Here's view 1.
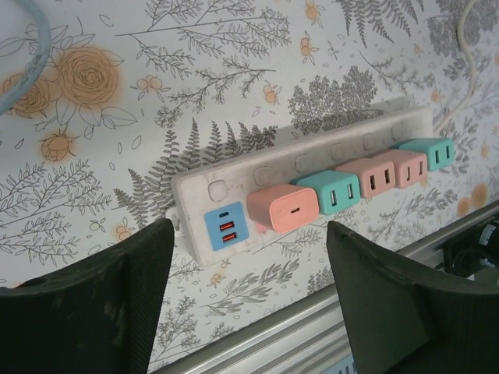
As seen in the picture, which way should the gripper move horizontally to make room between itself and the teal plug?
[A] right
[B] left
[B] left
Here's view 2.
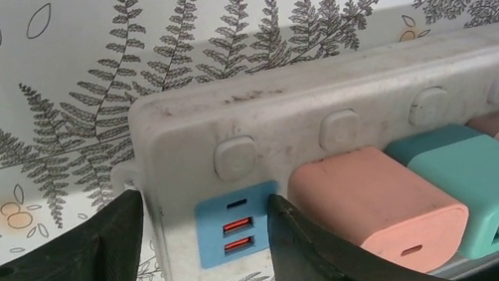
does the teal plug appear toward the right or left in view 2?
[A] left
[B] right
[B] right
